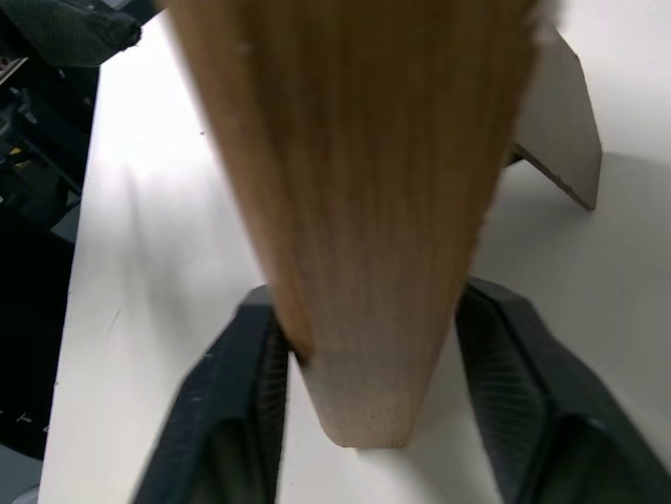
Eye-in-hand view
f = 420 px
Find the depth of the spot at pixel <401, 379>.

Maybe 82 mm.

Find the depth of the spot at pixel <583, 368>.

Maybe 62 mm.

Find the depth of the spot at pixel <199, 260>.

Maybe 194 mm.

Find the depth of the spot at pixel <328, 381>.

Maybe 84 mm.

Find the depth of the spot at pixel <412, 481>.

Maybe 103 mm.

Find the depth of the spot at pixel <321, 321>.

Maybe 66 mm.

